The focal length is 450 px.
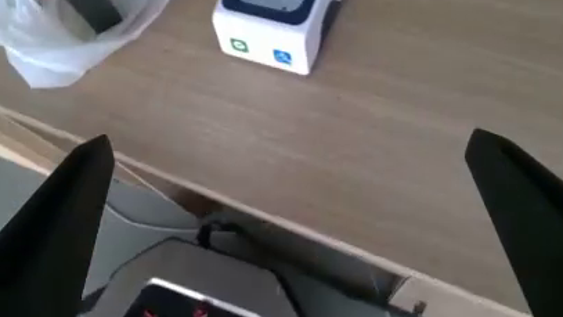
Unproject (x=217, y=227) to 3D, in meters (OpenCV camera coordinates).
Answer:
(-0.158, 0.172, 1.106)

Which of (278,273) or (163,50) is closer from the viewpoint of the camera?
(163,50)

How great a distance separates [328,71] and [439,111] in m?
0.104

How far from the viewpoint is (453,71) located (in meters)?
0.414

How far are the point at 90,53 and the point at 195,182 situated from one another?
0.178 metres

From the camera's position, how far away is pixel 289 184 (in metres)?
0.395

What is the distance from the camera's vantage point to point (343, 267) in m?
1.039

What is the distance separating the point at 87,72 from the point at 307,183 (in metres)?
0.262

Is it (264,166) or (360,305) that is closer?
(264,166)

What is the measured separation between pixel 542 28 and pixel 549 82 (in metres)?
0.054

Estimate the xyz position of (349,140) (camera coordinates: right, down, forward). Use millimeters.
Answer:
(59, -15, 403)

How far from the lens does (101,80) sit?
0.459 metres

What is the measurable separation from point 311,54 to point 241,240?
2.421 feet

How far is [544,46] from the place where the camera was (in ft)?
1.348

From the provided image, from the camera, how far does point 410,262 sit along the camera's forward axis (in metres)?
0.360

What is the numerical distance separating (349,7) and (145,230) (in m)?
0.857

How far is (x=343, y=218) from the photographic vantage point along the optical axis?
0.379 metres

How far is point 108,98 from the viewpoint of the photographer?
0.450 m

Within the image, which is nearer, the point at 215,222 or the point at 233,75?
the point at 233,75

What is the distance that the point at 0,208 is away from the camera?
122.7cm

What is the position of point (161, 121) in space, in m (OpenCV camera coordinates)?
(-0.117, -0.036, 0.433)
